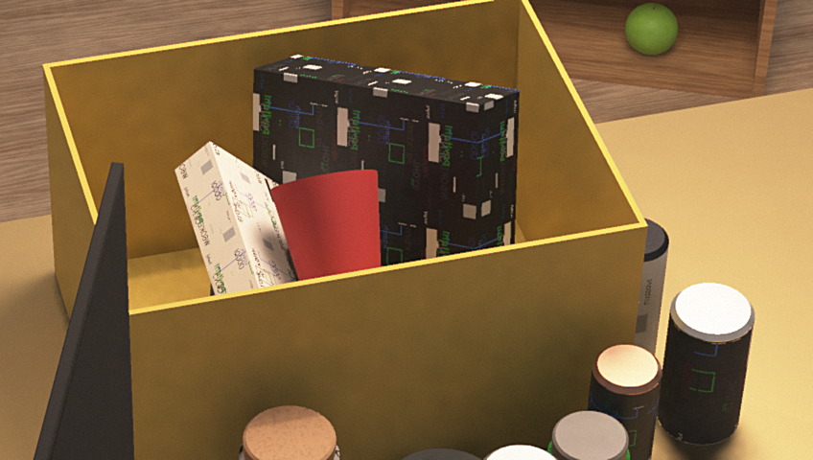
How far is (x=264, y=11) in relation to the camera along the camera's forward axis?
4159mm

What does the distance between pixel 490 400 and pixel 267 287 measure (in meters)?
0.24

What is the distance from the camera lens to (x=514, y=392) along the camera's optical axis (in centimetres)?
229.3

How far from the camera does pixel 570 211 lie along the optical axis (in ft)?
7.83

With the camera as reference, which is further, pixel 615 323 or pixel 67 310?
pixel 67 310

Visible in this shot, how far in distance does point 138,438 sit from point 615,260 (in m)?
0.38

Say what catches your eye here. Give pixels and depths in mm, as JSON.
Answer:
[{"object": "can", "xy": [705, 363], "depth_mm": 2289}, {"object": "box", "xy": [402, 137], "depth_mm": 2275}]

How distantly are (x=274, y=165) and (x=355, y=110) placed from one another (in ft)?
0.31

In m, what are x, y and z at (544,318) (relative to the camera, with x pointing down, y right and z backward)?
(0.067, 0.105, -2.249)

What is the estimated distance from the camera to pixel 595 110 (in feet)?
13.18

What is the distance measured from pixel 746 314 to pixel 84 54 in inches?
76.37

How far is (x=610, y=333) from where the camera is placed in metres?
2.28

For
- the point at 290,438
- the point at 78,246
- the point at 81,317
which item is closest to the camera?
the point at 81,317

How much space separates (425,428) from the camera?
7.517 feet

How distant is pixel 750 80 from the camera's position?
4.05m

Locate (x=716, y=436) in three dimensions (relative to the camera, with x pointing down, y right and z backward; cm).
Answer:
(16.4, 24.6, -234.4)

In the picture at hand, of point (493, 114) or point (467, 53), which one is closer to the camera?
point (493, 114)

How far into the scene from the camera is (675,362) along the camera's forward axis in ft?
7.57
